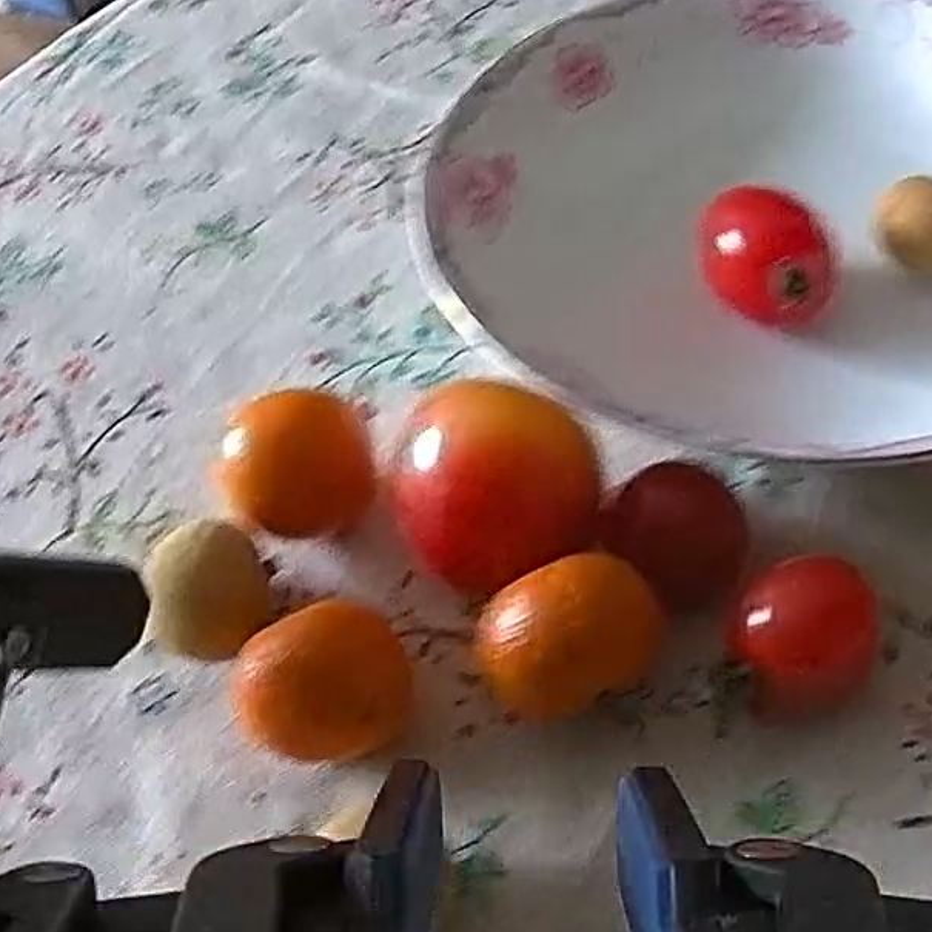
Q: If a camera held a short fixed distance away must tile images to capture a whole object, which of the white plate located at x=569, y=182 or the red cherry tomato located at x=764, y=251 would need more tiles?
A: the white plate
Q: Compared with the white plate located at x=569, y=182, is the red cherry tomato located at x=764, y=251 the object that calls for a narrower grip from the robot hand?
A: yes
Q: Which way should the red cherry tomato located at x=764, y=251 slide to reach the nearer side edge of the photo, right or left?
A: right
